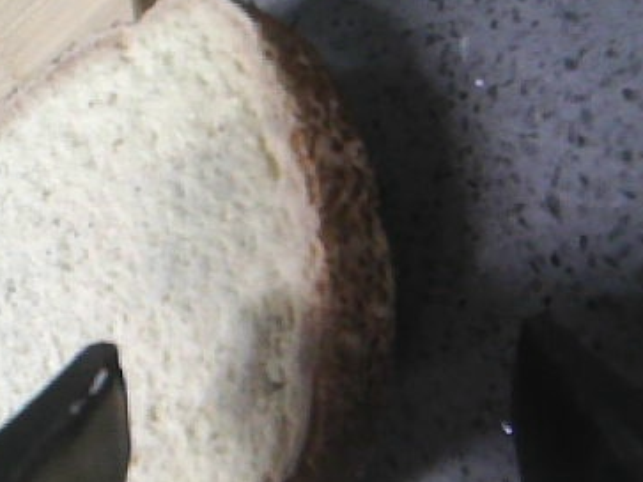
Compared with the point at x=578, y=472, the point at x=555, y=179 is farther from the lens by 0.047 meters.
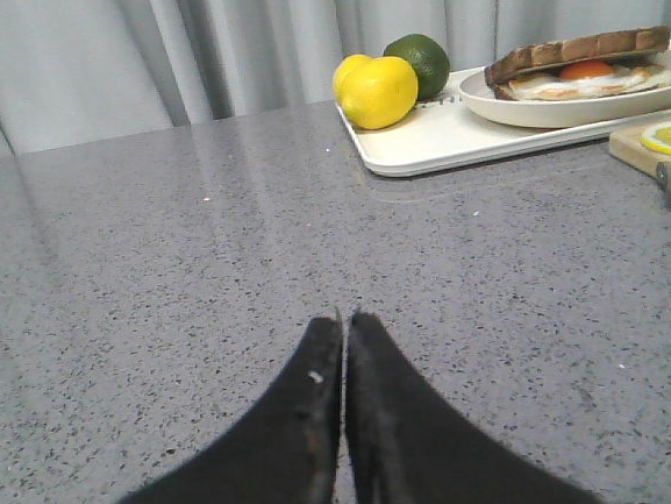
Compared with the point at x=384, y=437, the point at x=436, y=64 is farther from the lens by 0.498 meters.
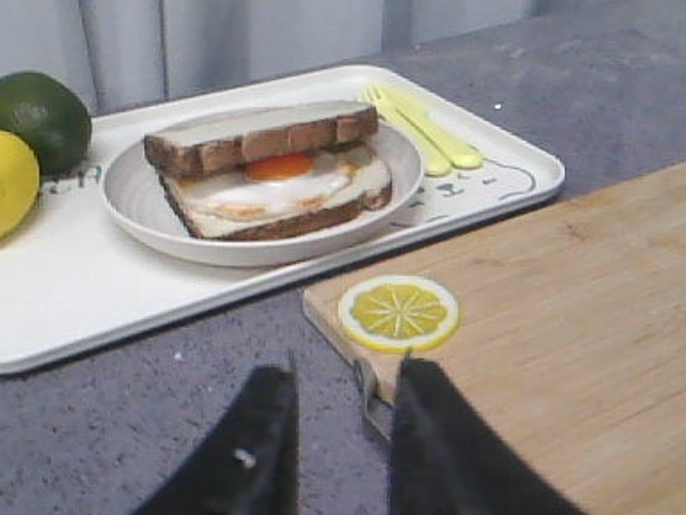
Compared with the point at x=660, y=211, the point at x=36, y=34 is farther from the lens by 0.148 meters.
